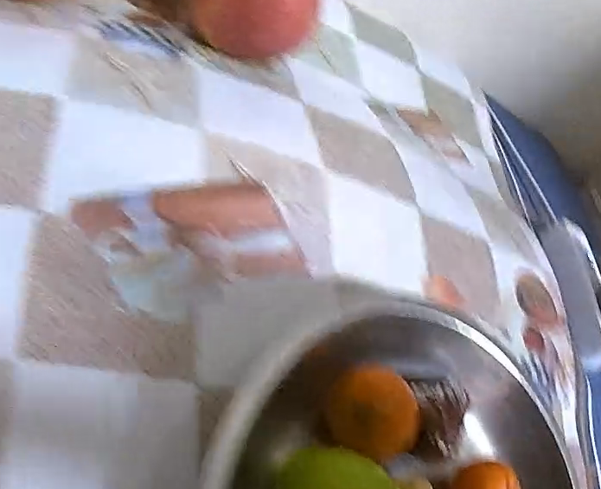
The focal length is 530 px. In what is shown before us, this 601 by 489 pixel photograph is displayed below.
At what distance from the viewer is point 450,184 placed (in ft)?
1.187

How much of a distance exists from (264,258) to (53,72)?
13.5cm

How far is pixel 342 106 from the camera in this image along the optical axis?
34.9 cm

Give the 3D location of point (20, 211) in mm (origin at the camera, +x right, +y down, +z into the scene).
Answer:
(-105, -18, 186)

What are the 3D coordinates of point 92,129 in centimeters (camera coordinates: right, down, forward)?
(-8.7, -5.5, 22.1)

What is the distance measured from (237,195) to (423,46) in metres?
0.336

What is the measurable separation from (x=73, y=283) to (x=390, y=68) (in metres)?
0.336

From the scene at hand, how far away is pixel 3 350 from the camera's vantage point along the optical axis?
0.511 ft

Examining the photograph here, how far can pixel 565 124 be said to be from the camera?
60.0 centimetres

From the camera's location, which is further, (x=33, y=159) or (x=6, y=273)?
(x=33, y=159)

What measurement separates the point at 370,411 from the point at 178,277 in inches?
3.58

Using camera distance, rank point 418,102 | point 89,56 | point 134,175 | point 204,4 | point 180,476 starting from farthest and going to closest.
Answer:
point 418,102 > point 204,4 > point 89,56 > point 134,175 > point 180,476

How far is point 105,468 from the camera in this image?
15.4 cm

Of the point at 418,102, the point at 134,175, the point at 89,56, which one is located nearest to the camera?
the point at 134,175

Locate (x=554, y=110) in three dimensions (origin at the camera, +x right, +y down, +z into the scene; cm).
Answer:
(31.0, -18.1, 58.4)

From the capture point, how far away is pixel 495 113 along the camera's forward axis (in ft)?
1.775

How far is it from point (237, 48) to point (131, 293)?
0.179 metres

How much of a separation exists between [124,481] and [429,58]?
0.448 meters

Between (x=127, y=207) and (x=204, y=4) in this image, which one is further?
(x=204, y=4)

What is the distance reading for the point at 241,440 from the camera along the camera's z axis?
152mm

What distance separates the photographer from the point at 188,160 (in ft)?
0.785

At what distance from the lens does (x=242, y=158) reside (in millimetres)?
257
